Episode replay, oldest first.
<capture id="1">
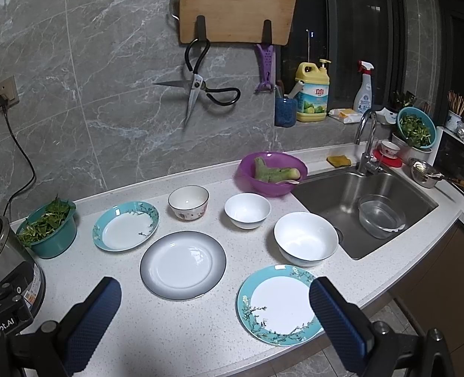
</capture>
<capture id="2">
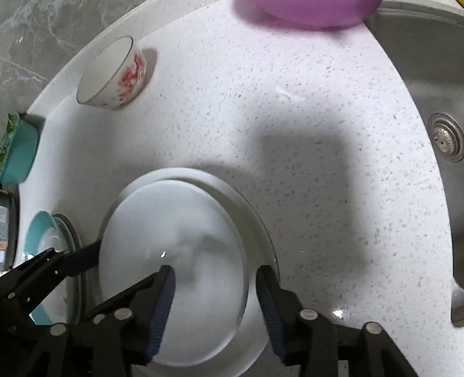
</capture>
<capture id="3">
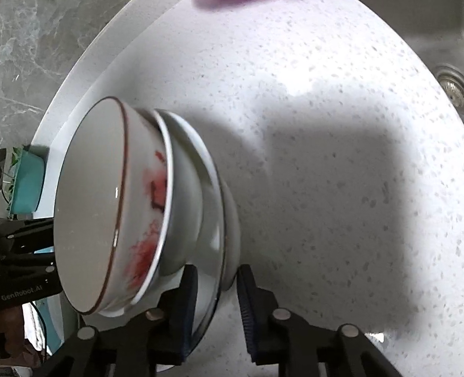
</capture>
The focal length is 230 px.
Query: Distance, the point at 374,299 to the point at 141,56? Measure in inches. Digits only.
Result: 15.4
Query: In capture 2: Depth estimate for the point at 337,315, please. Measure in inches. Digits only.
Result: 5.6
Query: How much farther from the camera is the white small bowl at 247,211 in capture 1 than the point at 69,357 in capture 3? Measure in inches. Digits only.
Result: 25.7
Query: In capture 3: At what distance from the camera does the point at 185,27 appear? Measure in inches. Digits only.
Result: 9.8
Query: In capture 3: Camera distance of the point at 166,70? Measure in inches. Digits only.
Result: 9.4
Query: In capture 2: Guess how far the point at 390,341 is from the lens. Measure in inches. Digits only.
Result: 2.1
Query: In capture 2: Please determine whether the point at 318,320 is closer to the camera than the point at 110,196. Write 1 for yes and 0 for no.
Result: 1
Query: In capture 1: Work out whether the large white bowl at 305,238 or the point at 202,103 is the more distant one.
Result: point at 202,103
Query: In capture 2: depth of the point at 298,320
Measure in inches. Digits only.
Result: 2.7
